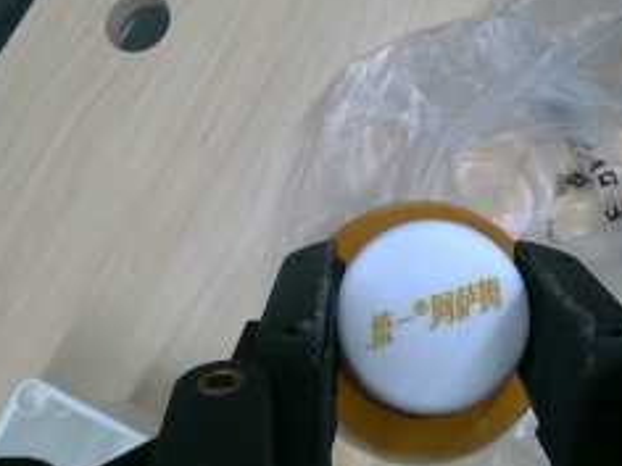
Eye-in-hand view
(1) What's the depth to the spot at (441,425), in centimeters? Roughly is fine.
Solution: 10 cm
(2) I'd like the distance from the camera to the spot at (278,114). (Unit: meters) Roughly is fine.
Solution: 0.40 m
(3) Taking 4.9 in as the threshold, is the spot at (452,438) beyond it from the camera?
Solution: No
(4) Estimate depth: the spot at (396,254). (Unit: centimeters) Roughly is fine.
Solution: 9 cm
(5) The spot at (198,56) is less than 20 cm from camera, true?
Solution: No
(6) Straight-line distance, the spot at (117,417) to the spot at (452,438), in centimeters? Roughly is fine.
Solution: 25 cm
